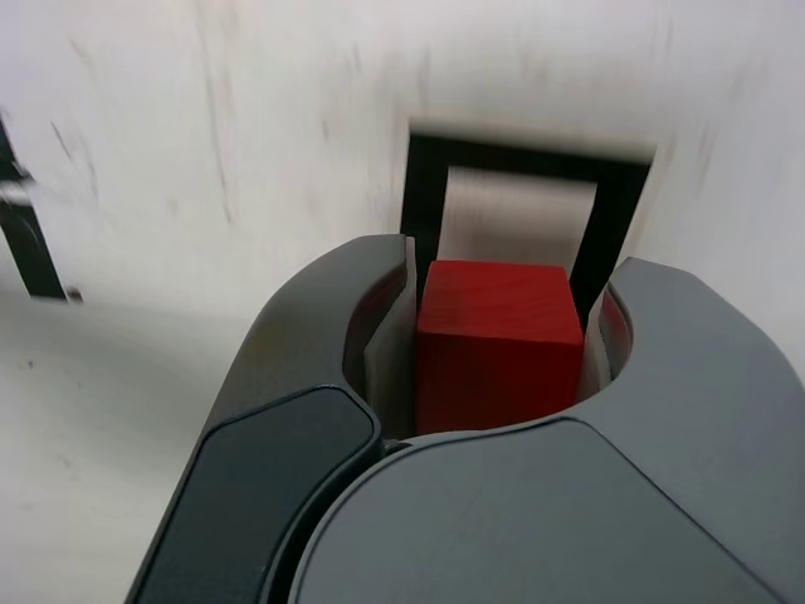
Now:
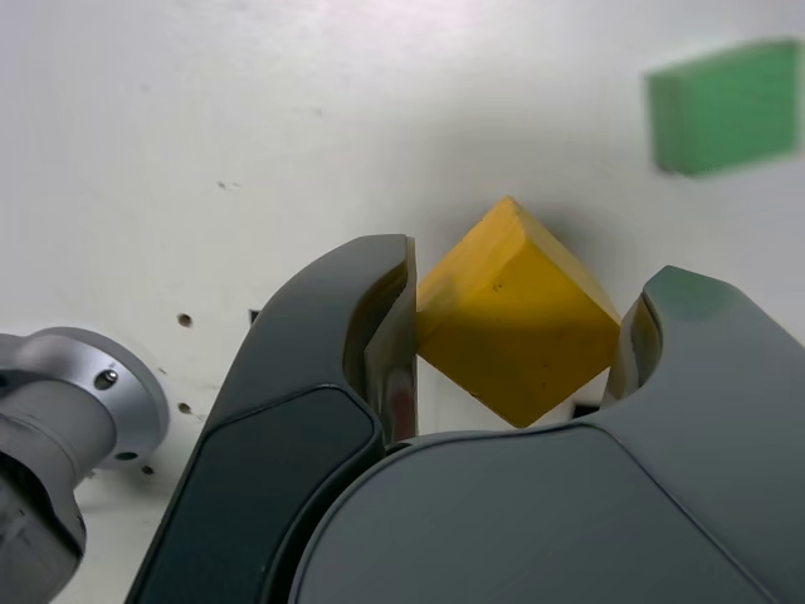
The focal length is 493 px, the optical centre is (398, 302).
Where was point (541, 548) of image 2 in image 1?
on the gripper
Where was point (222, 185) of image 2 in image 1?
out of view
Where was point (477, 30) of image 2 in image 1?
out of view
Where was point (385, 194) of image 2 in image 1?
out of view
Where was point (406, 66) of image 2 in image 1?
out of view
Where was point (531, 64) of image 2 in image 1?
out of view
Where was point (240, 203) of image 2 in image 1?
out of view
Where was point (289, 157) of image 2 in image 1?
out of view
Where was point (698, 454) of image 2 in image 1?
on the gripper
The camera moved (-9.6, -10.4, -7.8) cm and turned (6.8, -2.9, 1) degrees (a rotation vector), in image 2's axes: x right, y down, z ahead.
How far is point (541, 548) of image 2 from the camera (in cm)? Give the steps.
Match in image 1: it moves with the camera, so can't triangulate
Depth ≈ 5.2 cm
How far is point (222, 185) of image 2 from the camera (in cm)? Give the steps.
Match in image 1: out of view, so can't triangulate
Depth ≈ 24.3 cm
